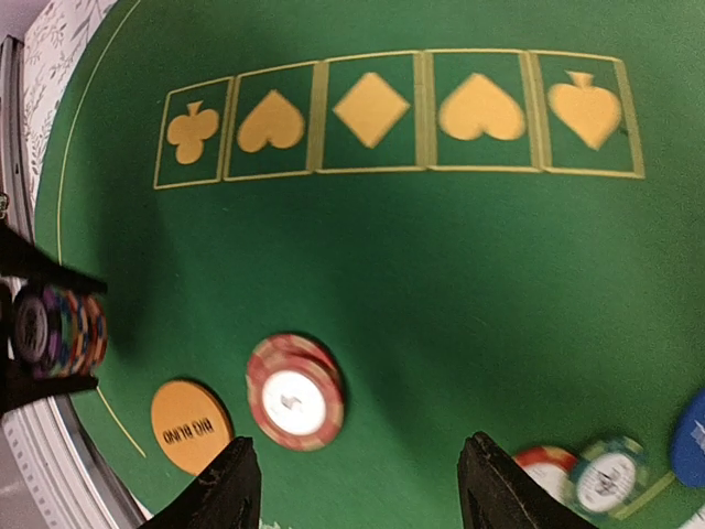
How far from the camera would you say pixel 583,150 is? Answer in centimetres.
roughly 12.3 centimetres
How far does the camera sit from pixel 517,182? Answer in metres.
roughly 0.130 metres
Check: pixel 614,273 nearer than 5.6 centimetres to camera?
nope
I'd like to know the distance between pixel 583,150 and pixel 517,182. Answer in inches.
roughly 1.3 inches
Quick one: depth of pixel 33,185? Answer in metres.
roughly 0.210 metres
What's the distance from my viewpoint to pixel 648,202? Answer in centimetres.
roughly 11.5 centimetres
